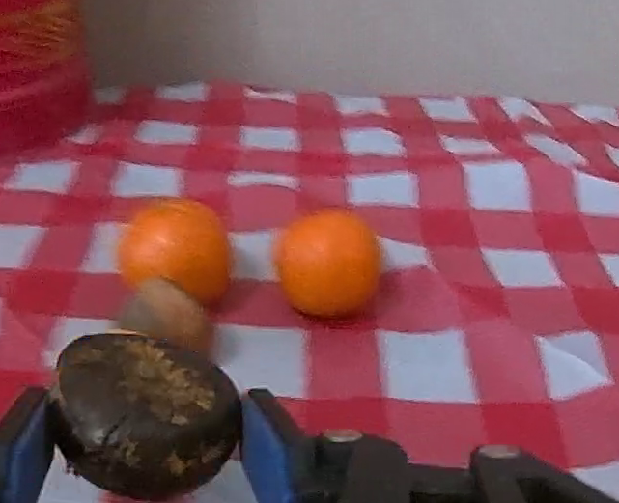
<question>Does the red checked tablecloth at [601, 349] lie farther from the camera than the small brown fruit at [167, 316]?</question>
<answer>Yep</answer>
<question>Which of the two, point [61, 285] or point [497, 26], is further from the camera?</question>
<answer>Point [497, 26]</answer>
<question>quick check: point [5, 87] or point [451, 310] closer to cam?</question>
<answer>Point [451, 310]</answer>
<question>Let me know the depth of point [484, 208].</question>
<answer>About 32.7 centimetres</answer>
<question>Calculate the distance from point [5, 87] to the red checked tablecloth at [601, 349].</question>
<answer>About 30.0 centimetres</answer>
